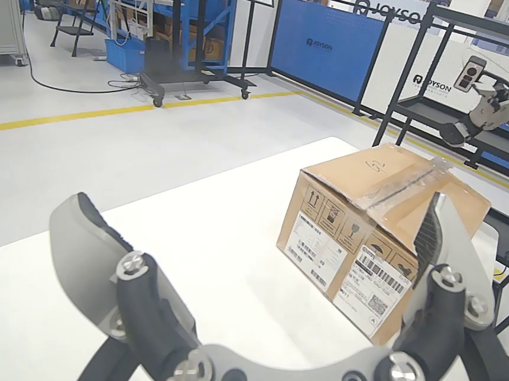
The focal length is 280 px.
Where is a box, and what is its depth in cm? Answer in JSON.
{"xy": [360, 206], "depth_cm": 37.4}
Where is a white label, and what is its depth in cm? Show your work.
Location: (310, 247)
Opposite edges: (290, 233), (336, 272)
Apparent size = sqrt((336 - 290)^2 + (272 - 233)^2) = 60 px
Actual size: about 9.8 cm
Depth = focal length * actual size / apparent size = 280 * 9.8 / 60 = 45.7 cm
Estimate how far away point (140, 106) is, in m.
2.275
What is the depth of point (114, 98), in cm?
227.1
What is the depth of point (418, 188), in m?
0.467
